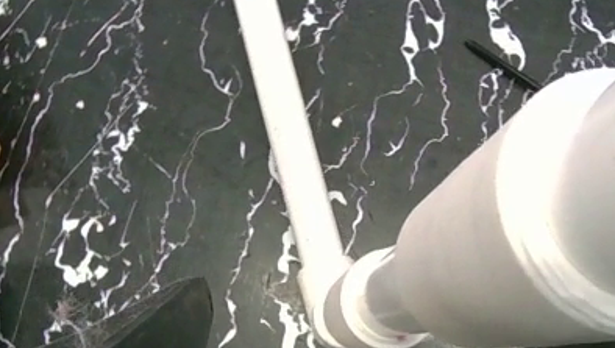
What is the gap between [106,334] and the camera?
112 millimetres

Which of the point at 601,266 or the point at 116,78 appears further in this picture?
the point at 116,78

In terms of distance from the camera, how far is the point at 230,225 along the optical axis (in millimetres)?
409

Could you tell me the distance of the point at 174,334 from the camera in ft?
0.42

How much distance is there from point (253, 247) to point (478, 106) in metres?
0.16

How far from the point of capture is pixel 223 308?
0.40 metres

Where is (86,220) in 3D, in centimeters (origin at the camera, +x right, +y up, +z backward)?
(-12.7, -2.8, -41.5)

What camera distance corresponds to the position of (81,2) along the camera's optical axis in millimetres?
454

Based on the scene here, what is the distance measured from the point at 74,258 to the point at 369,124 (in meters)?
0.19

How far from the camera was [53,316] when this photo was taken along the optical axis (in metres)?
0.40

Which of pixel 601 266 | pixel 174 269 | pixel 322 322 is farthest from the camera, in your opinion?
pixel 174 269

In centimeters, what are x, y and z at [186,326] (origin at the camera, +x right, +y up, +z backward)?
(-2.3, -3.0, -13.7)

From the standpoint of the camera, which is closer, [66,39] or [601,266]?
[601,266]

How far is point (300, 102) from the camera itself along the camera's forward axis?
419mm

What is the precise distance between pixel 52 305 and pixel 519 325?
34.4 centimetres

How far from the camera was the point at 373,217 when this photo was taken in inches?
15.89

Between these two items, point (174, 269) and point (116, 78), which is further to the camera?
point (116, 78)

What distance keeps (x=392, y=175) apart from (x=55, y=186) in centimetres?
19.9

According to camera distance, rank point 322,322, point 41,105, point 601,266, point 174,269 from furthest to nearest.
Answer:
point 41,105
point 174,269
point 322,322
point 601,266

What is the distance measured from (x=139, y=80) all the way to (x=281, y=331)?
0.18m

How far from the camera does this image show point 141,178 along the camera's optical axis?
420 mm

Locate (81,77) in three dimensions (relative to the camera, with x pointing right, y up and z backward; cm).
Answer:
(-13.5, 5.8, -44.0)

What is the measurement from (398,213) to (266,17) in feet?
0.48
